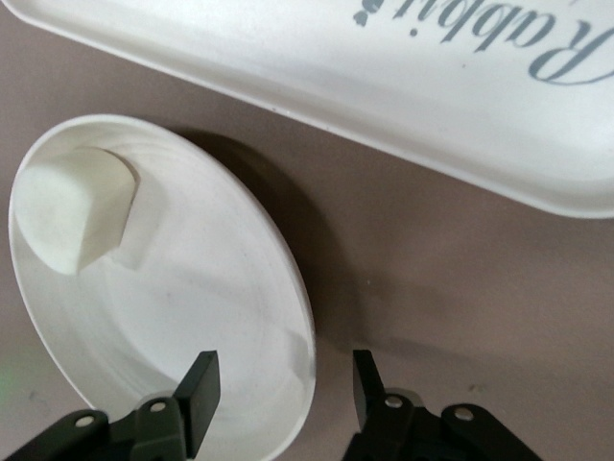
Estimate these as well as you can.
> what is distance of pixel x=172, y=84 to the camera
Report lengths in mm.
173 mm
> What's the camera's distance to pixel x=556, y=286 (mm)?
134 mm
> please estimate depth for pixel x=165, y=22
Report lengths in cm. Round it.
16 cm
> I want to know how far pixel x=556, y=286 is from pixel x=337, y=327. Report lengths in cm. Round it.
9 cm
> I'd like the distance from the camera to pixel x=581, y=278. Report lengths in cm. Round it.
13 cm
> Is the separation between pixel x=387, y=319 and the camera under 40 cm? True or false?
True
